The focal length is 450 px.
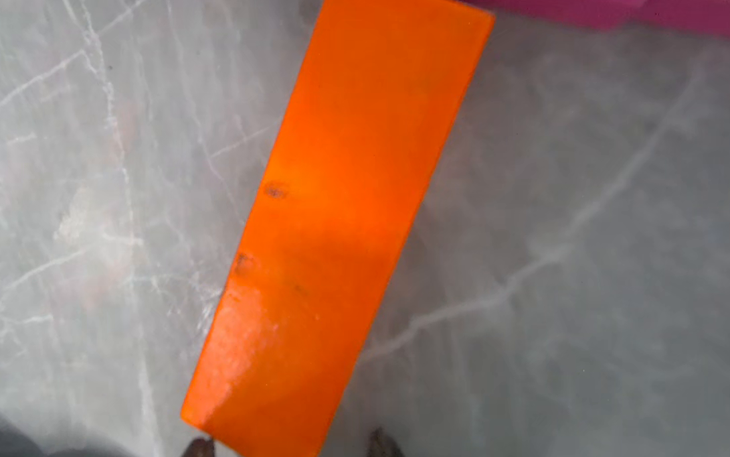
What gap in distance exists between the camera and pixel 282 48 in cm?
9.3

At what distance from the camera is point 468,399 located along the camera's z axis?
0.097 meters

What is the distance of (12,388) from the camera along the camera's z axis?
4.13 inches

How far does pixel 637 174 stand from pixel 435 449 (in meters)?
0.062

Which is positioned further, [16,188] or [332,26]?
[16,188]

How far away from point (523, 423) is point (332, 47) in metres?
0.076

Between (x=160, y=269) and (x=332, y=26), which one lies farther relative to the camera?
(x=160, y=269)

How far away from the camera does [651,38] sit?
89 mm

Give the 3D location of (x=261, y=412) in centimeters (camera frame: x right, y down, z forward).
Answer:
(-2.0, 3.3, 8.5)

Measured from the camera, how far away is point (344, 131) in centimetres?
8.0

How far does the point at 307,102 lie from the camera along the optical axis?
80 millimetres

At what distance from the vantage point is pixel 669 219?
0.092m

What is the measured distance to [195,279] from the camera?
99mm

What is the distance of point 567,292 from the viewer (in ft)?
0.309

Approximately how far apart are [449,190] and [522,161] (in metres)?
0.014

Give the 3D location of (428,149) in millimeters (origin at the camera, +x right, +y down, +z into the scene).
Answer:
(10, -13, 79)

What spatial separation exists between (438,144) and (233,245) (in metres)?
0.048

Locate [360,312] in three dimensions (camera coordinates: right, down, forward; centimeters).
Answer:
(-0.2, 1.4, 8.3)

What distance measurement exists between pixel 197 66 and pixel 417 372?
78 millimetres
